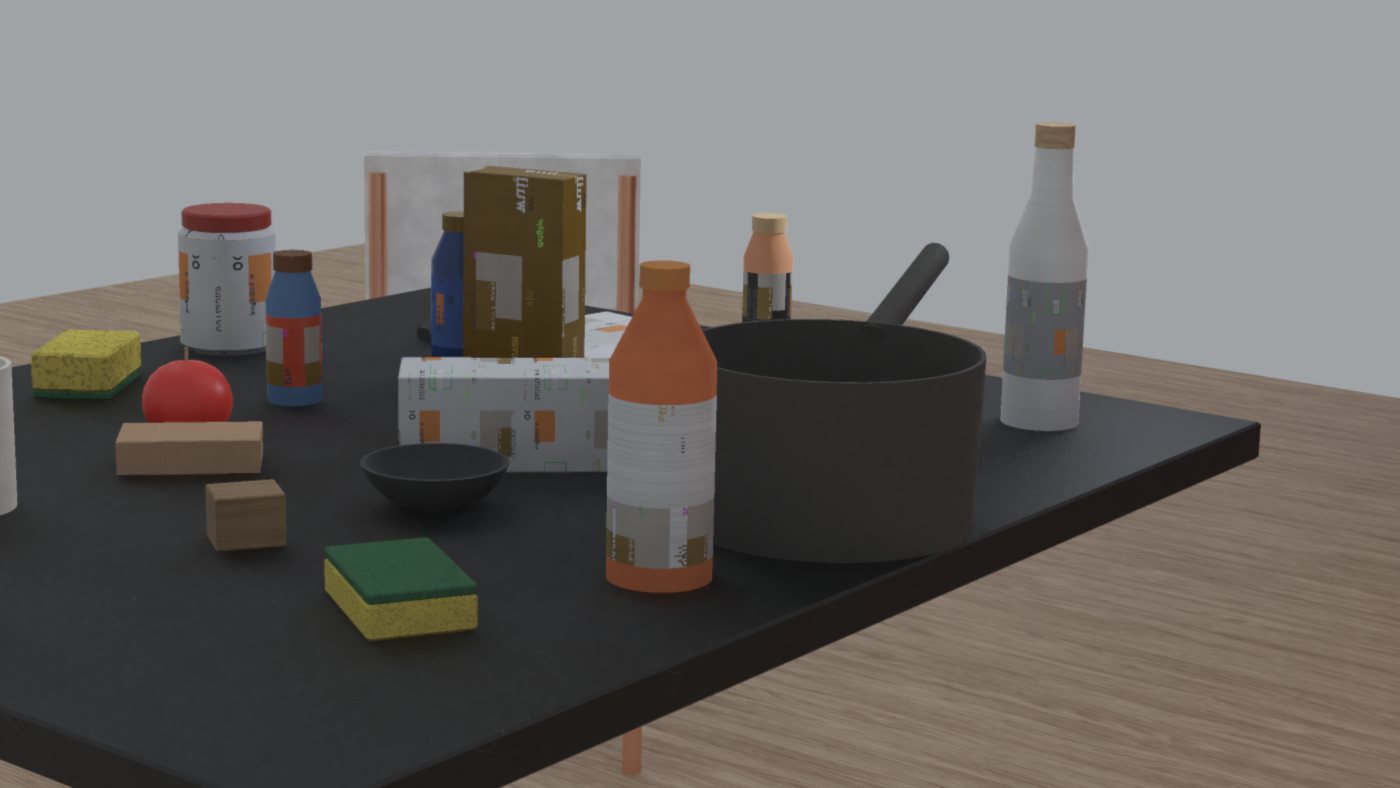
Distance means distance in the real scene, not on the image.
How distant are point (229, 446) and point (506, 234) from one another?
337 millimetres

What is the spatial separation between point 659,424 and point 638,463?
0.03m

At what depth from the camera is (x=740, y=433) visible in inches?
58.90

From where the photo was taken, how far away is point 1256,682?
394.4 cm

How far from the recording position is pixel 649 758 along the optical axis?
3.56m

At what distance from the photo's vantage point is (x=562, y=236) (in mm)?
1885

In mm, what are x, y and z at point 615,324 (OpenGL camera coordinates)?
(-75, 62, -2149)

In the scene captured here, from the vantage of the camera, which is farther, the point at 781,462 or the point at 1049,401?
the point at 1049,401

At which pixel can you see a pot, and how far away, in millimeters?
(847,437), 1476 millimeters

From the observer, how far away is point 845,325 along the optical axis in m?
1.66

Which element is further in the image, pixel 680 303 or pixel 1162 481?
pixel 1162 481

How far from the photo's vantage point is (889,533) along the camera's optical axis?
58.96 inches

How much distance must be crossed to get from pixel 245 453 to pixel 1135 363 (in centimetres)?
490.5

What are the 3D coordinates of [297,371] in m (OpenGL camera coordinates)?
(-0.311, 0.017, -1.864)

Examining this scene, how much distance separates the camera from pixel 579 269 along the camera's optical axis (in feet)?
6.29

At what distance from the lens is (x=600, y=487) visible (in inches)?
65.22

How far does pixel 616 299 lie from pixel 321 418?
1.92 m

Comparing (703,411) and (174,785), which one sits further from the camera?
(703,411)

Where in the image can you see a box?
(523,263)
